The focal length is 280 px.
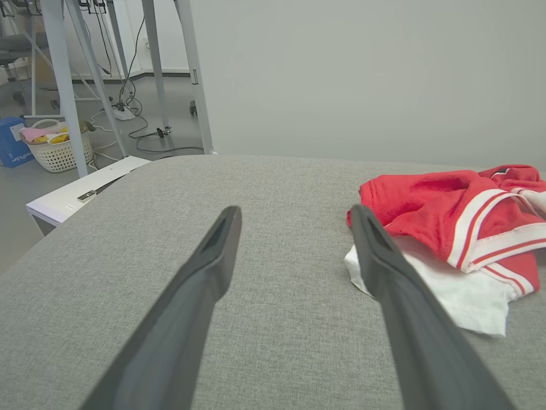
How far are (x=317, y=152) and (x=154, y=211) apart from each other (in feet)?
1.537

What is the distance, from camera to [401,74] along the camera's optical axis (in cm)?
56.2

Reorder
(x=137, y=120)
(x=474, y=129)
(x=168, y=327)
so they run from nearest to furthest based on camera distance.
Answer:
(x=168, y=327)
(x=474, y=129)
(x=137, y=120)

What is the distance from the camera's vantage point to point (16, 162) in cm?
134.0

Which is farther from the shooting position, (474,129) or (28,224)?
(28,224)

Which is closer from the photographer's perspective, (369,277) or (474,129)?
(369,277)

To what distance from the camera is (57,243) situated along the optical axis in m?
0.323

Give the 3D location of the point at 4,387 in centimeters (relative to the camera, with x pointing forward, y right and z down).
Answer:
(19.4, -19.0, 13.0)

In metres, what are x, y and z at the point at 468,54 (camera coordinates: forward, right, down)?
(0.512, 0.386, -0.297)

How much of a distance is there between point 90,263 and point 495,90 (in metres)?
0.752

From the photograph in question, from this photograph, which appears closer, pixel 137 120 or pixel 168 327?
pixel 168 327

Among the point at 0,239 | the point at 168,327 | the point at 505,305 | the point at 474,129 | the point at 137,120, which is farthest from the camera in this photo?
the point at 137,120

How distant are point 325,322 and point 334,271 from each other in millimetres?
51

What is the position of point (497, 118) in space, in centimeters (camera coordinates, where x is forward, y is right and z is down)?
(56.3, 48.7, -18.7)

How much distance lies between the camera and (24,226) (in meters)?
0.973

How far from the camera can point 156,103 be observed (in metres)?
2.168

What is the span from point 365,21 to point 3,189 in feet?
5.038

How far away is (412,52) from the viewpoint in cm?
53.4

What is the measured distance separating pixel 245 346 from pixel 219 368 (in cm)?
2.2

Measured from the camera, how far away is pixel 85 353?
0.210m

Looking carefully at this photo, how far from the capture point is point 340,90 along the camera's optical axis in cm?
61.2

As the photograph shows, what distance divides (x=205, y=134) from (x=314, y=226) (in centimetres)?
55.8

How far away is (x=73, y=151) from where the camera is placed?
1.028 meters
